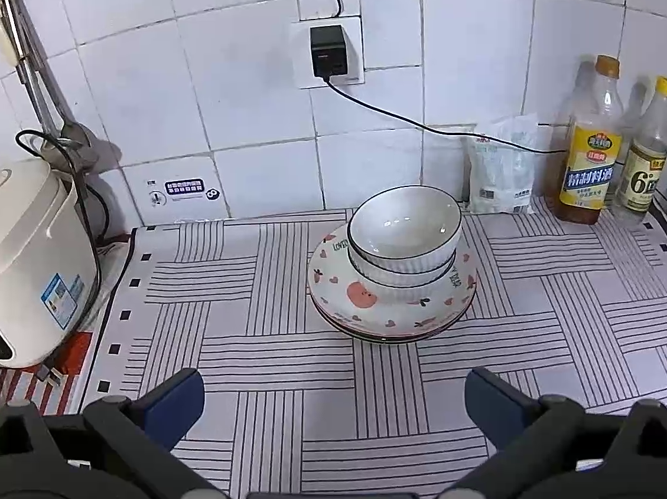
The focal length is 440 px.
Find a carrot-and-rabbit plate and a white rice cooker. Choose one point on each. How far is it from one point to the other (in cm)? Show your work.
Carrot-and-rabbit plate: pixel (355, 304), depth ≈ 51.8 cm
White rice cooker: pixel (4, 261), depth ≈ 41.0 cm
Gap in the image plane ≈ 41.0 cm
Depth gap = 51.8 - 41.0 = 10.8 cm
Total distance = √(gap in the image plane² + depth gap²) = √(41.0² + 10.8²) = 42.4 cm
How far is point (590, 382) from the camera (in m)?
0.430
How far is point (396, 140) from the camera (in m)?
0.608
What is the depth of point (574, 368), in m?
0.446
